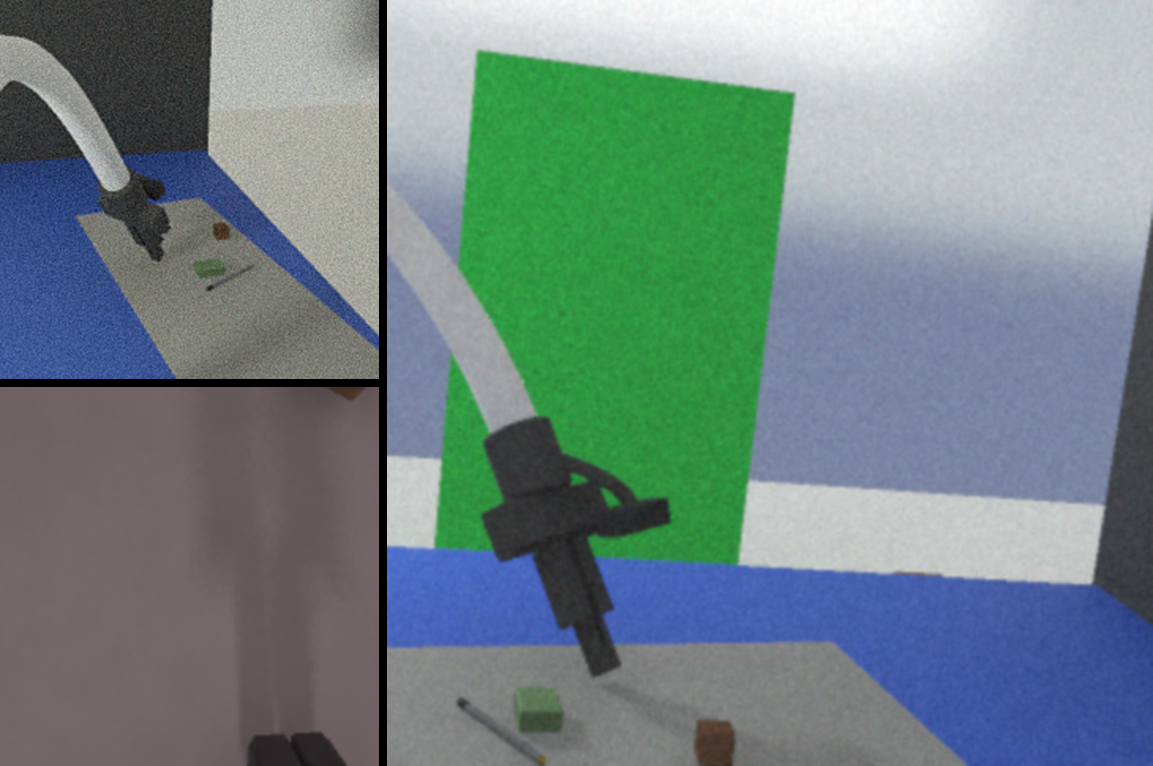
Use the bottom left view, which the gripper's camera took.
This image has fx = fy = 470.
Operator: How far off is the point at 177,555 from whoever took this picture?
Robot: The point at 177,555 sits about 0.145 m away.
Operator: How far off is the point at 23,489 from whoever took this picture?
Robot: The point at 23,489 sits about 0.158 m away.
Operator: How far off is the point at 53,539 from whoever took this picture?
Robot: The point at 53,539 sits about 0.149 m away.
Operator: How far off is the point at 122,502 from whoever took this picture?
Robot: The point at 122,502 sits about 0.154 m away.
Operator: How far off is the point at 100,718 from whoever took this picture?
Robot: The point at 100,718 sits about 0.124 m away.
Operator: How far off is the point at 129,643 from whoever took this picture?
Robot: The point at 129,643 sits about 0.133 m away.
